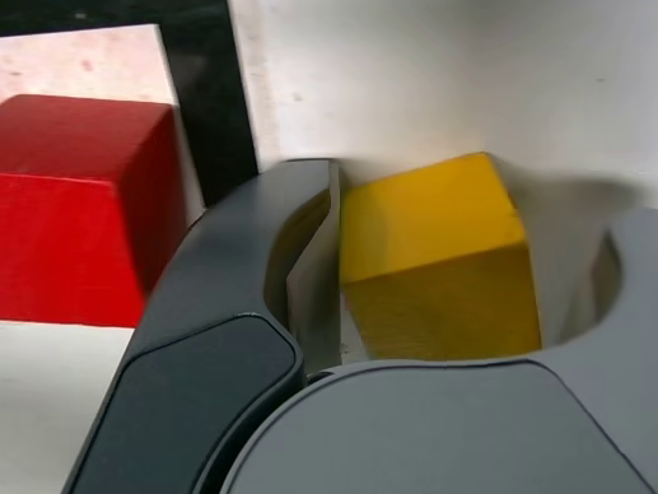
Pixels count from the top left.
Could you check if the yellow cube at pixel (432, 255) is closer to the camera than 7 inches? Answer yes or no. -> Yes
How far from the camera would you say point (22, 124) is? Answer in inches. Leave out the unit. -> 4.2
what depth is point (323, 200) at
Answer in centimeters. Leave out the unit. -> 10.4
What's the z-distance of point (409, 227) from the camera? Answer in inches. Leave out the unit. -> 4.4
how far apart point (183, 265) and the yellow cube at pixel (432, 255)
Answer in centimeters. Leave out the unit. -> 4.9
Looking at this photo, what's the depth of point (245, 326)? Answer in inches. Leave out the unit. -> 3.0
